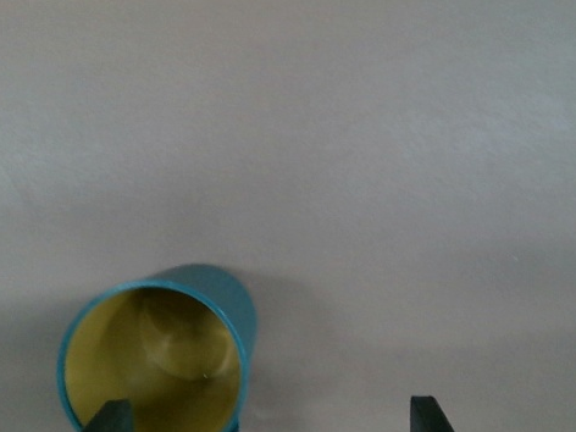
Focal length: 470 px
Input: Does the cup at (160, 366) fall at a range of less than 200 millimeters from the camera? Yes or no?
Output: No.
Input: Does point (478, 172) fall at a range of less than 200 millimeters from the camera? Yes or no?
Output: No.
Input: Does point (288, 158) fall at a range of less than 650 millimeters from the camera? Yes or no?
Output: Yes.
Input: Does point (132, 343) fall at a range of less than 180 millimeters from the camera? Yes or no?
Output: No.
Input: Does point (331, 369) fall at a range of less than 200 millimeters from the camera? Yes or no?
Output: No.
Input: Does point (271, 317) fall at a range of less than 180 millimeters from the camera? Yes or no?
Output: No.
